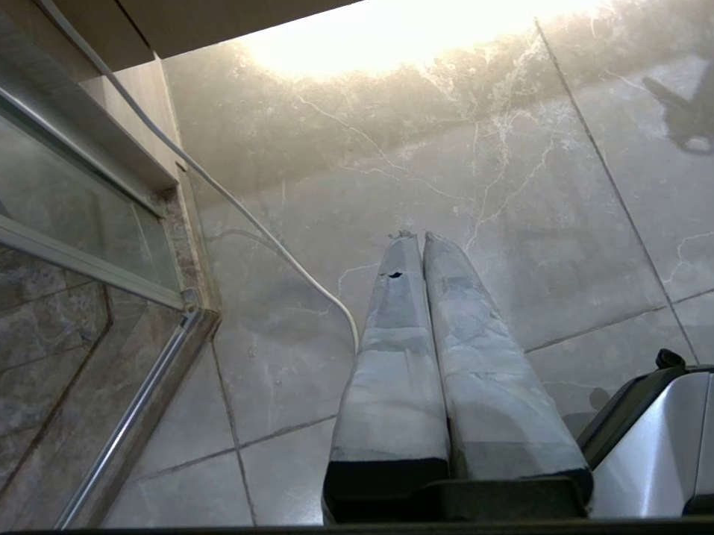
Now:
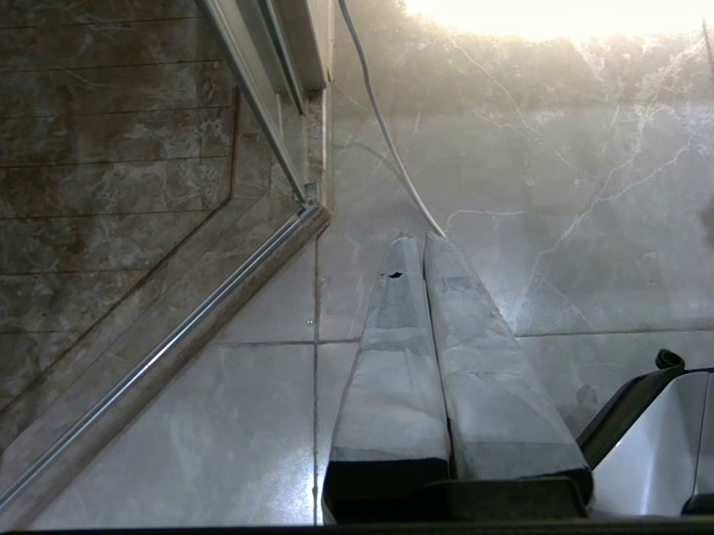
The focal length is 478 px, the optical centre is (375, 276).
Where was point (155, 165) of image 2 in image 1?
[21, 309]
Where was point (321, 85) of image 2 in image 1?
[171, 183]
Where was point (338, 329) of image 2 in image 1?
[256, 427]
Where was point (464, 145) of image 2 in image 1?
[337, 202]
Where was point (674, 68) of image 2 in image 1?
[519, 71]
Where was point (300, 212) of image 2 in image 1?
[182, 322]
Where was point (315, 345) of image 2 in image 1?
[237, 451]
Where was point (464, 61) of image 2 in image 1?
[317, 115]
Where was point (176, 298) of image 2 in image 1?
[76, 448]
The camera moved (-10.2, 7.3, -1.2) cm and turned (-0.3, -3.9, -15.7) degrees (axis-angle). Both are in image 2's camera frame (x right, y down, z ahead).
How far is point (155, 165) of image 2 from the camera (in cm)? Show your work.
In image 1: (21, 309)
Lens distortion: small
Without the rotation = (21, 309) rotated by (0.3, 3.9, 15.7) degrees = (73, 217)
Shift in x = 73 − 155 = -82 px
Pixels from centre = 73 − 375 = -302 px
Depth = (focal length × move right − pixels from centre × move ahead) / shift = (478 × (-10.2) − (-302) × (-1.2)) / (-82) = (-4875.6 − 362.4) / (-82) = -5238 / (-82) = 63.9 cm
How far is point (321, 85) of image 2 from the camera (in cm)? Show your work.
In image 1: (171, 183)
Lens distortion: small
Without the rotation = (171, 183) rotated by (0.3, 3.9, 15.7) degrees = (240, 136)
Shift in x = 240 − 321 = -81 px
Pixels from centre = 240 − 375 = -135 px
Depth = (focal length × move right − pixels from centre × move ahead) / shift = (478 × (-10.2) − (-135) × (-1.2)) / (-81) = (-4875.6 − 162) / (-81) = -5037.6 / (-81) = 62.2 cm
